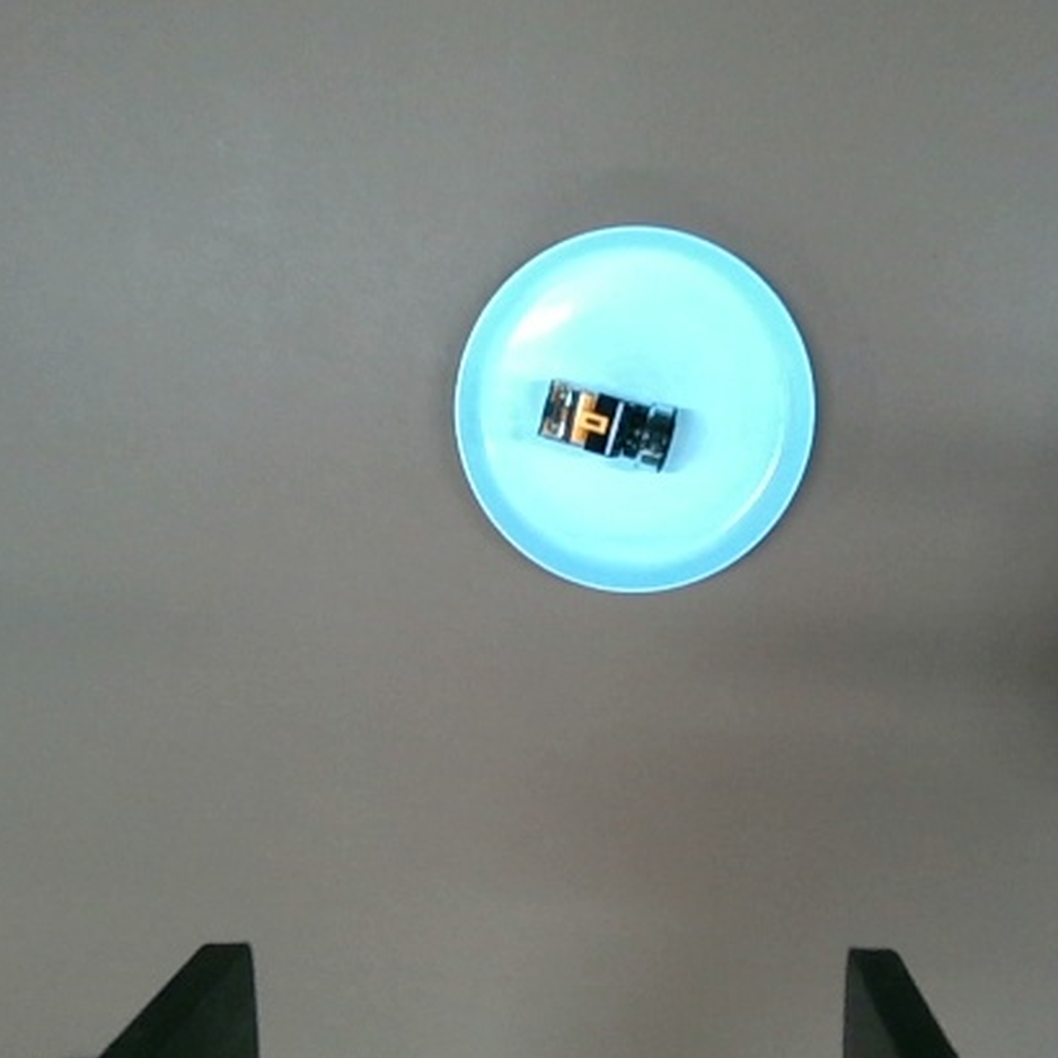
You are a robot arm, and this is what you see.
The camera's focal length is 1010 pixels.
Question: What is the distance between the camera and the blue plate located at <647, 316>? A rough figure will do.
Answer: Looks like 51 cm.

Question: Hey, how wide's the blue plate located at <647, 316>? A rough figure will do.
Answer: 18 cm wide.

